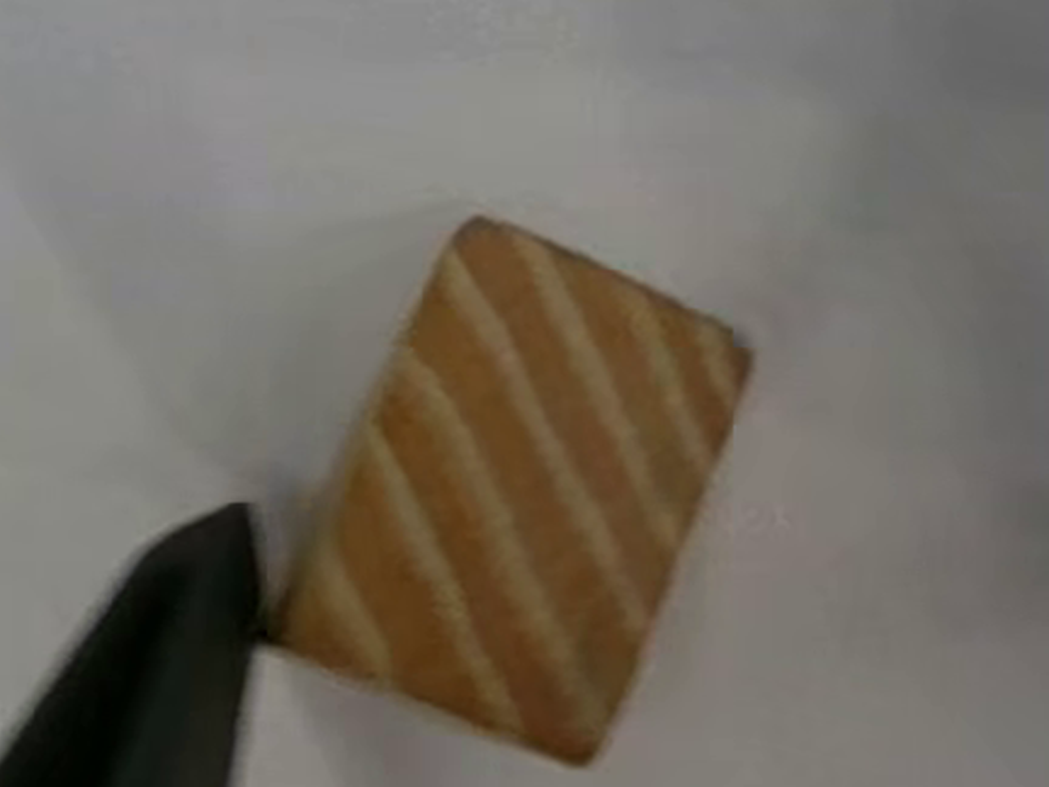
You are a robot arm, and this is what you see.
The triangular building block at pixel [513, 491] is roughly 0.03 m across.
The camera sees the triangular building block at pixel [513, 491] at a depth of 0.12 m.
